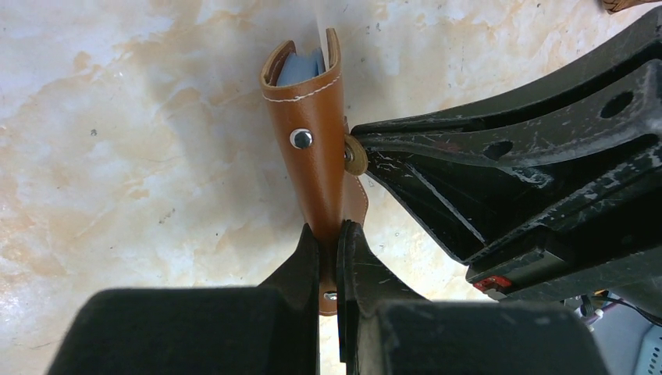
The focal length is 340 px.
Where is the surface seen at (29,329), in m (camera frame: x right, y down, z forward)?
(-0.127, 0.058, 0.138)

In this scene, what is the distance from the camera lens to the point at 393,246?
0.769 feet

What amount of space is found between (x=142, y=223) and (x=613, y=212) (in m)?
0.178

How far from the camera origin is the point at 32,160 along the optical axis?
0.123 metres

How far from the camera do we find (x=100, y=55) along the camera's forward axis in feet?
0.409

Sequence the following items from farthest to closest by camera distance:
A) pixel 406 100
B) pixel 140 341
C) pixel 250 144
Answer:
pixel 406 100 > pixel 250 144 > pixel 140 341

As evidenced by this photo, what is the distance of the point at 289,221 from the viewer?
0.186 metres

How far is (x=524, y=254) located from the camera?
4.49 inches

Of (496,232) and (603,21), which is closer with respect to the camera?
(496,232)

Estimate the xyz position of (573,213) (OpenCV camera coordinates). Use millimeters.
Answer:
(71, 8, 99)

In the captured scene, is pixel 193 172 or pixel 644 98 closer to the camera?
pixel 644 98

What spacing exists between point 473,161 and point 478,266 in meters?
0.052

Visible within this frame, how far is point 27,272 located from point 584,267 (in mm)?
200

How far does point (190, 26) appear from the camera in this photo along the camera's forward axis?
0.137 meters

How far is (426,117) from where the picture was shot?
143 millimetres

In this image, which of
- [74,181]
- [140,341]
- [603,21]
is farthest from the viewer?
[603,21]

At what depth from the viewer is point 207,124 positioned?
0.495 ft

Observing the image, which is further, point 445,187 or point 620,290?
point 445,187

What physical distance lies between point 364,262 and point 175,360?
0.240 feet

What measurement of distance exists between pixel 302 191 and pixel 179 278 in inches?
3.76

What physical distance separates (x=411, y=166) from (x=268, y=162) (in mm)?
71

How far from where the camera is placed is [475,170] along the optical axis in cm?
13.1

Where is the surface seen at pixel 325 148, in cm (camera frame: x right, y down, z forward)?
(-0.3, -1.2, 10.1)
